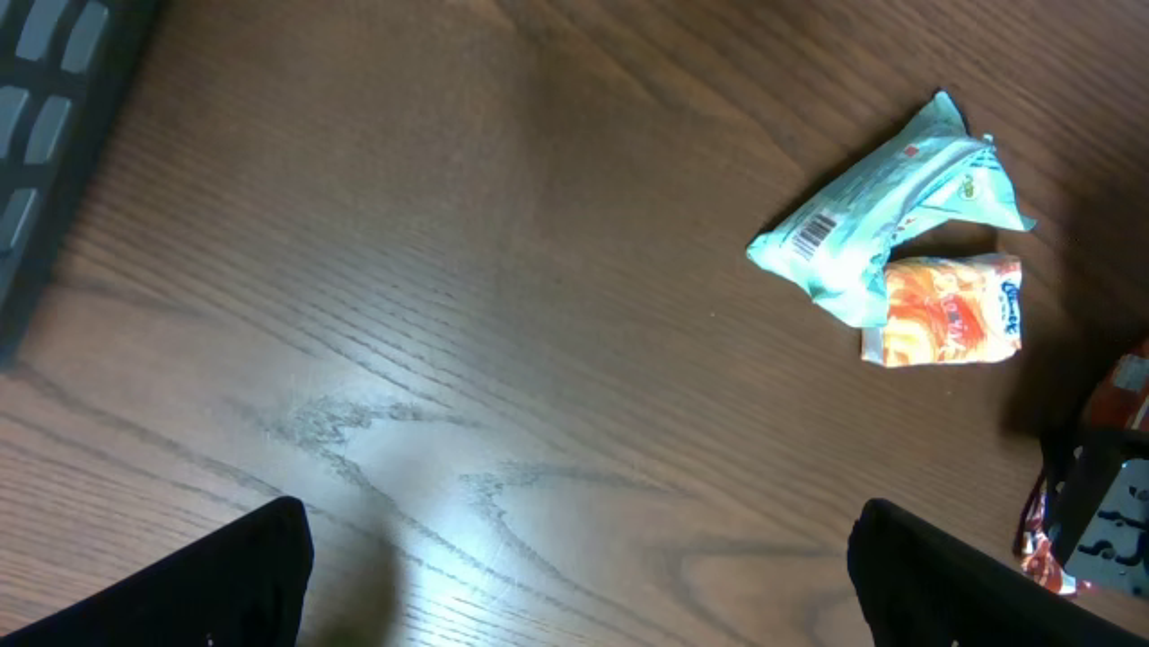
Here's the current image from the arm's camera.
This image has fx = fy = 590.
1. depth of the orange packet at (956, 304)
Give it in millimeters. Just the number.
290
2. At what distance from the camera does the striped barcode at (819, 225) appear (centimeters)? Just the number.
27.8
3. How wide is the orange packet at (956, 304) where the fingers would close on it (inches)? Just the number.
2.6
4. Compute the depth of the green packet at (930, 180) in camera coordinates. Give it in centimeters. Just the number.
26.1
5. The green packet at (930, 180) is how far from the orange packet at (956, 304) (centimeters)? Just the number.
6.9
